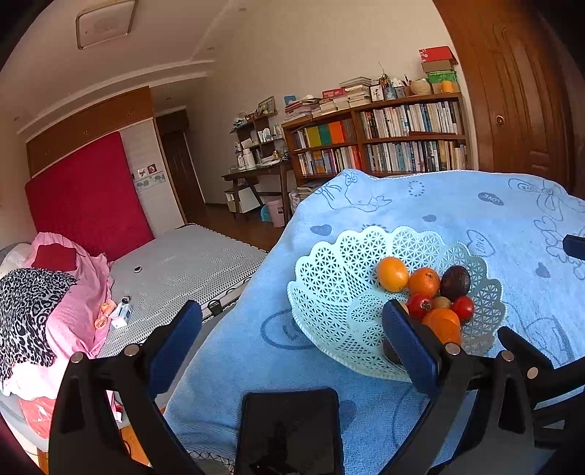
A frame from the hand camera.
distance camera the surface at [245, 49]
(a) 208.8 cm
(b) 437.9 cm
a
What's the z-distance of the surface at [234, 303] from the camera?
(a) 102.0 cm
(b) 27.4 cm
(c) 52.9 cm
a
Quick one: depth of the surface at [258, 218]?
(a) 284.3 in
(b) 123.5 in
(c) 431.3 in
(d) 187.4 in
b
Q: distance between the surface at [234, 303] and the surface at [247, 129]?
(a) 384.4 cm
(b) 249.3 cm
b
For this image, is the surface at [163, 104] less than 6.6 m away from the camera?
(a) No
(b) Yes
b
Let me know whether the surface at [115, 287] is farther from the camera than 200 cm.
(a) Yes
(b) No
b
